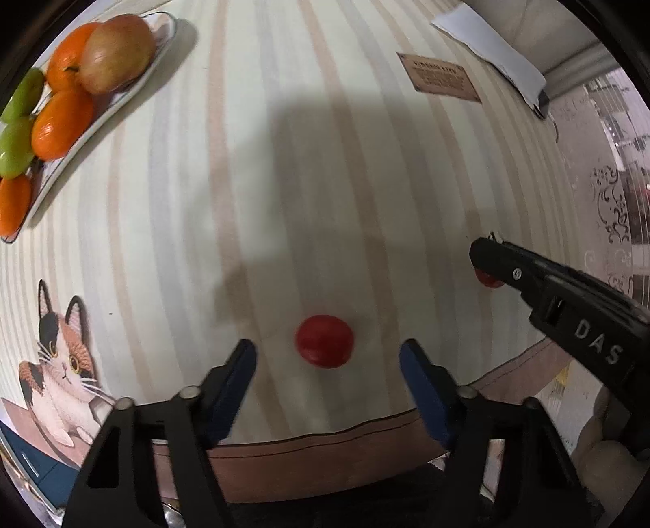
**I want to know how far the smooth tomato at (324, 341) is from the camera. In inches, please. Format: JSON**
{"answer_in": 5.4}

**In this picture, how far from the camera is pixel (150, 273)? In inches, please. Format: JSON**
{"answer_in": 5.3}

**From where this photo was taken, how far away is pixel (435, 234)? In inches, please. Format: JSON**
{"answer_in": 6.1}

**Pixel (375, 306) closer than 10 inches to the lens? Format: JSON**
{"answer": true}

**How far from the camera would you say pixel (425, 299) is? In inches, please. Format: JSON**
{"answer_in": 6.1}

